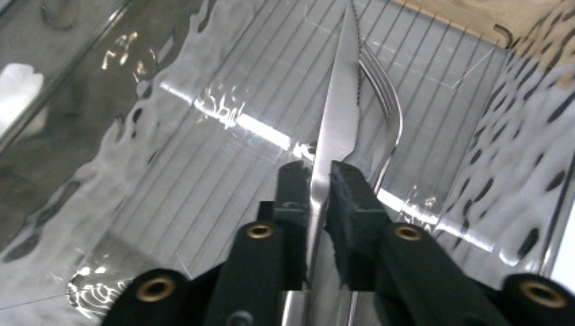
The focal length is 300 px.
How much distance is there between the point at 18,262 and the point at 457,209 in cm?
18.8

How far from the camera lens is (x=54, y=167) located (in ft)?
0.351

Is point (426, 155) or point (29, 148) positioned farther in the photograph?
point (426, 155)

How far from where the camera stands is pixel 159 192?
0.519 feet

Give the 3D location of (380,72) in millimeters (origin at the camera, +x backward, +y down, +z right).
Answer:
(-175, -54, 55)

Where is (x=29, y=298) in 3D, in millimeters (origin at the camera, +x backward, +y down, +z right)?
(-146, 67, -128)

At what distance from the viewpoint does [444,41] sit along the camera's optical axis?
0.180 m

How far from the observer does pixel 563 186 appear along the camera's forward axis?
0.087 meters

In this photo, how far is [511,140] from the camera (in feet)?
0.409

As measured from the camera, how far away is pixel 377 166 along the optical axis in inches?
6.31

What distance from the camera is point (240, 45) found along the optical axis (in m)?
0.180

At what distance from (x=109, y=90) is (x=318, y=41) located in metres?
0.120

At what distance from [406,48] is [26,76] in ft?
0.620

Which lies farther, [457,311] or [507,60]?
[507,60]

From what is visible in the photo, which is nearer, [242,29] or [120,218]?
[120,218]

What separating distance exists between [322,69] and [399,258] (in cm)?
13.7

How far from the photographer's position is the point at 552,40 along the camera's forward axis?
0.137 metres
